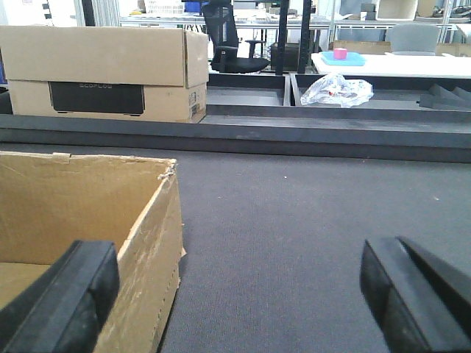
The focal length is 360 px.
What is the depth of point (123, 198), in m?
0.481
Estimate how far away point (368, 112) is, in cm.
113.4
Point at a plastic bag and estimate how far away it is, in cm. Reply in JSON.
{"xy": [338, 89], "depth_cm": 158.1}
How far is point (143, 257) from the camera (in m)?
0.335
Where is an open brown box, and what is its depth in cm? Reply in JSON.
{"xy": [73, 206], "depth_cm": 49.1}
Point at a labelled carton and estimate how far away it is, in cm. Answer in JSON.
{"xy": [103, 70], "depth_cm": 87.2}
